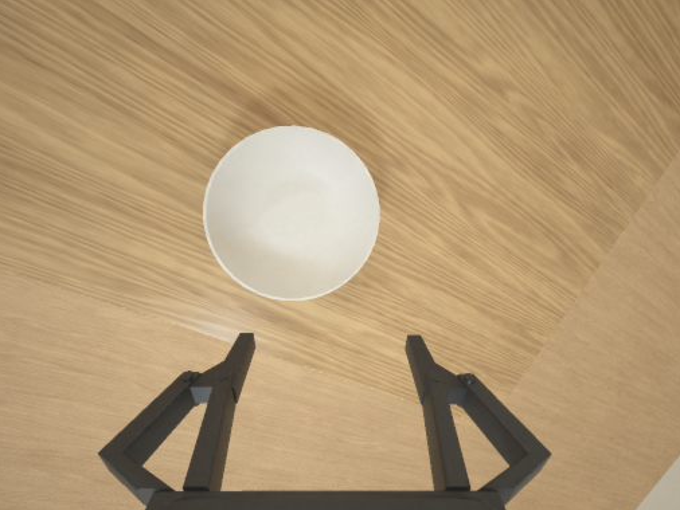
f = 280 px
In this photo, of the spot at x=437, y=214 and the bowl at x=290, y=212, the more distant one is the spot at x=437, y=214.
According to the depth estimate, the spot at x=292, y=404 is 58.3 inches from the camera.
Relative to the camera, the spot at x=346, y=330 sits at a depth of 15.9 inches.
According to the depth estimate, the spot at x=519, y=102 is 14.8 inches from the camera.
